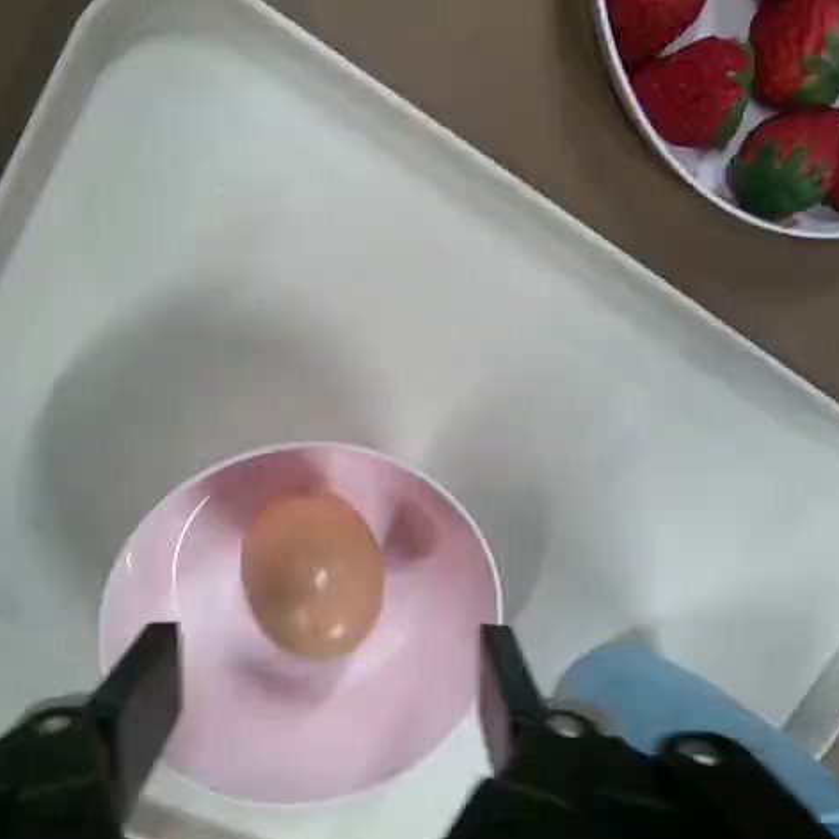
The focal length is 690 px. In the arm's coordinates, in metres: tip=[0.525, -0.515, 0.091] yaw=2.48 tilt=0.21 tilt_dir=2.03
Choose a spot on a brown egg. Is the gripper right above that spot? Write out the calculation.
Brown egg: at (313, 571)
Where the gripper would land: (314, 582)
Offset right in the image ≈ 0.000 m
Offset up in the image ≈ 0.003 m
Image right, in the arm's axes = (cos(yaw), sin(yaw)) = (cos(2.48), sin(2.48)) = (-0.789, 0.614)
Image up, in the arm's axes = (-sin(yaw), cos(yaw)) = (-0.614, -0.789)
Move = offset right × image right + offset up × image up = 0.000 × (-0.789, 0.614) + 0.003 × (-0.614, -0.789) = (-0.002, -0.002) m
New position = tip + move = (0.525, -0.515) + (-0.002, -0.002) = (0.523, -0.517) m
Distance to move = √((-0.002)² + (-0.002)²) = 0.003 m
Lined up (within 0.02 m)? 0.003 < 0.02, so yes
